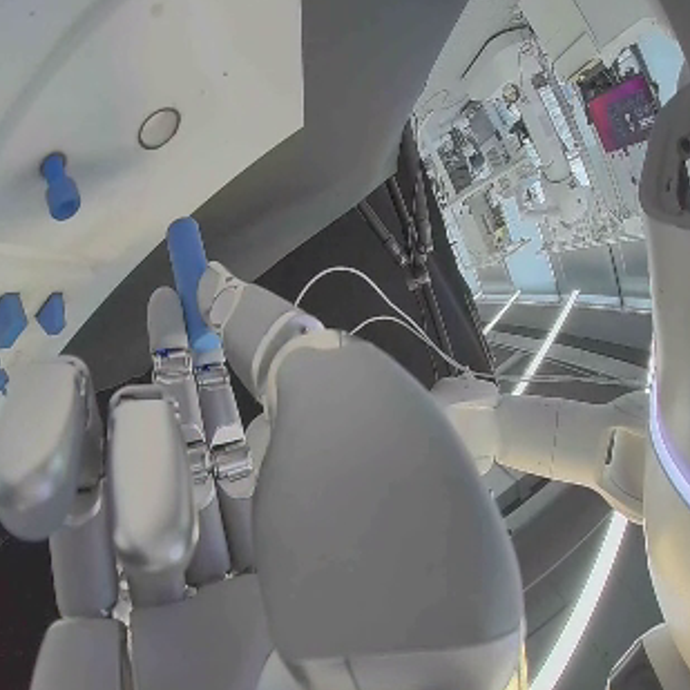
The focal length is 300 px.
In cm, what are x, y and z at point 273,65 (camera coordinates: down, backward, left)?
(-12.4, -13.8, 3.2)

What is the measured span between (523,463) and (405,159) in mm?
518

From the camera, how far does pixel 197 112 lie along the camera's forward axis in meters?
0.127

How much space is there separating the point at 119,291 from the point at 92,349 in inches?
4.32

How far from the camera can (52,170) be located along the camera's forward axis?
7.3 cm

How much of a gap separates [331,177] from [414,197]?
1.094ft

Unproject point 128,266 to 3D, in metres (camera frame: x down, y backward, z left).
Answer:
(-0.056, -0.198, 0.169)

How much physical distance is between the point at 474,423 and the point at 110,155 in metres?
0.454

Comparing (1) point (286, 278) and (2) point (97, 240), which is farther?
(1) point (286, 278)

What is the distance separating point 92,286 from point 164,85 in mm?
146

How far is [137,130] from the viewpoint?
10.4 cm

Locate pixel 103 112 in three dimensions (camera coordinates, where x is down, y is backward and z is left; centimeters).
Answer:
(-7.8, -8.2, 8.9)

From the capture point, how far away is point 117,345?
0.328m

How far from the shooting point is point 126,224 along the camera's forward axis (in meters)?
0.152

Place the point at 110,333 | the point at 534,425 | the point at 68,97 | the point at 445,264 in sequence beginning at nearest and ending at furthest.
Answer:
the point at 68,97 → the point at 110,333 → the point at 534,425 → the point at 445,264

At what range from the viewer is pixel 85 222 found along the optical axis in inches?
4.67

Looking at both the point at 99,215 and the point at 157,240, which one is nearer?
the point at 99,215

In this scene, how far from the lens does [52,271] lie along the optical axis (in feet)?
0.394

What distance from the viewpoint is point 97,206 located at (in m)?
0.118

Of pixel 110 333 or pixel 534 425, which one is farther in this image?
pixel 534 425

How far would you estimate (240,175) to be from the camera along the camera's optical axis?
0.219 metres

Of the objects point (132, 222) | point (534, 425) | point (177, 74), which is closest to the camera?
point (177, 74)

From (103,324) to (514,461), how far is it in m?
0.540
